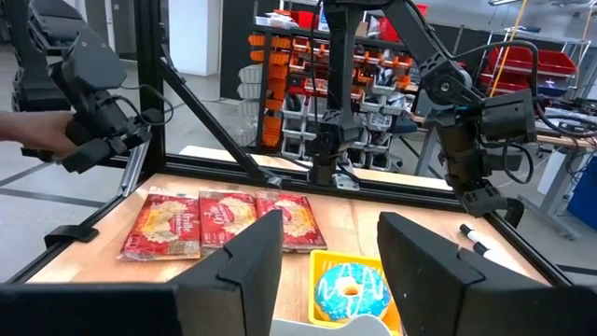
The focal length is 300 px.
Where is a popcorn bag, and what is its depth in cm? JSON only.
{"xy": [162, 239], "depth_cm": 42.4}
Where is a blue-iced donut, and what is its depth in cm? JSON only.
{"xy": [353, 294], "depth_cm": 32.6}
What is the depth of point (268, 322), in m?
0.083
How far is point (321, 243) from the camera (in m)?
0.468
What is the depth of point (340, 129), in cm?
58.1
